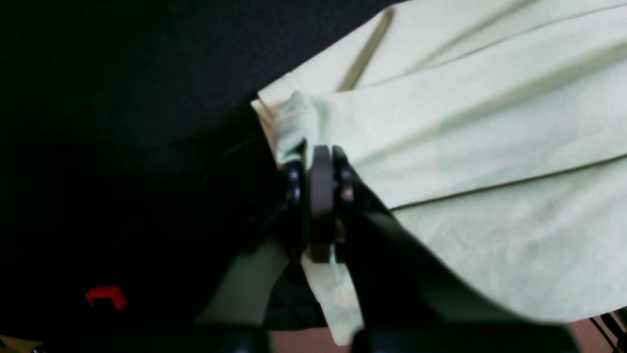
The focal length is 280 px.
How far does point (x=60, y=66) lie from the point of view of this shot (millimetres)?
178 millimetres
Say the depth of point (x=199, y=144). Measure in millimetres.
178 millimetres
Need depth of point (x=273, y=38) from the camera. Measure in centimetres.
14.6 centimetres
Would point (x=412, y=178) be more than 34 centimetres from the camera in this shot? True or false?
false
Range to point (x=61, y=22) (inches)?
6.6 inches
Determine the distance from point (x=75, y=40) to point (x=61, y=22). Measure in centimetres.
1.3 centimetres
